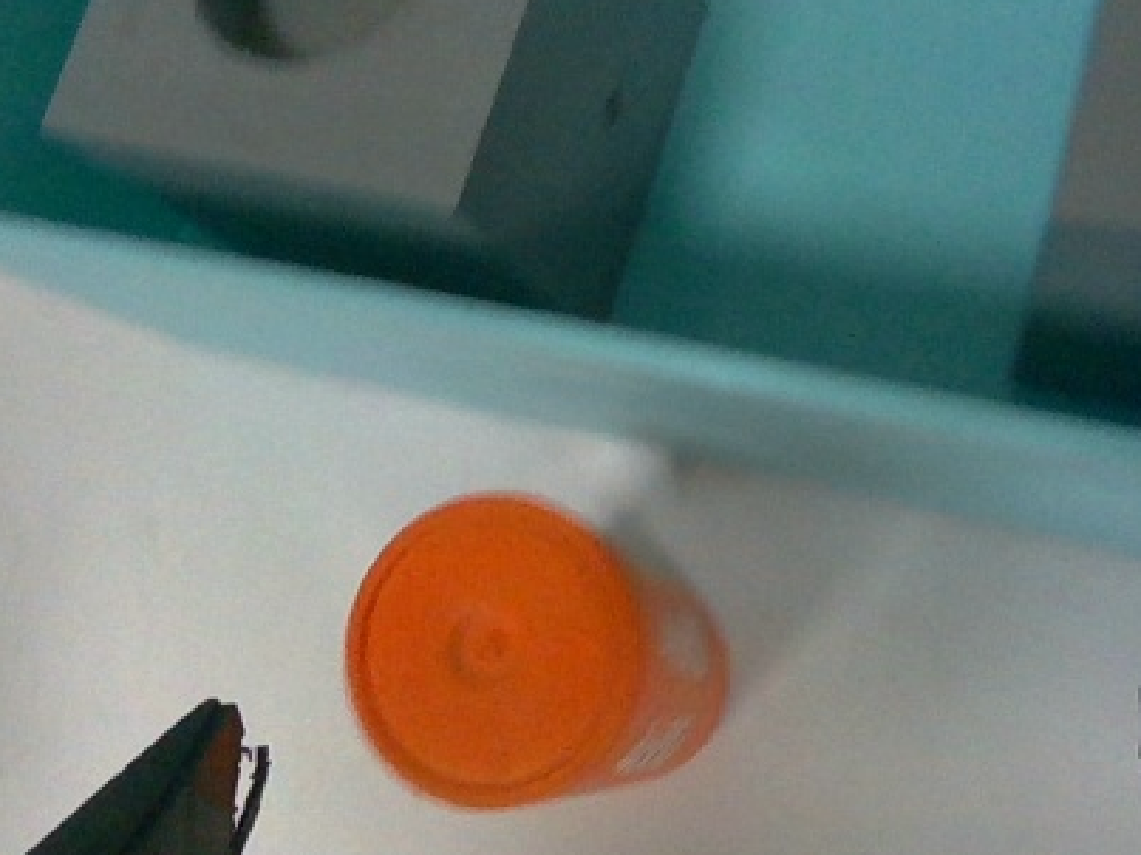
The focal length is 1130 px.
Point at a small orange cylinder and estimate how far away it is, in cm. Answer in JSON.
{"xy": [525, 669], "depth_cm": 16.5}
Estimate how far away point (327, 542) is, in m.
0.268
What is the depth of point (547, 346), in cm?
15.4
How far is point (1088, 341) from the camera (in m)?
0.191
